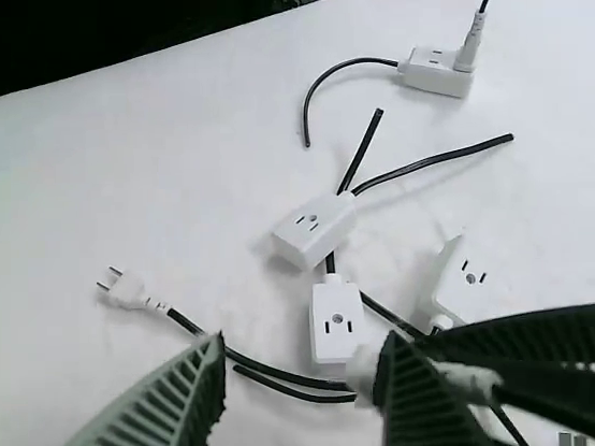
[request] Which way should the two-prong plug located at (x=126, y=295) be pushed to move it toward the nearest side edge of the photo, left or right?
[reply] left
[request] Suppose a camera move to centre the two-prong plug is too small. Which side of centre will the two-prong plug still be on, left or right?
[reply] left
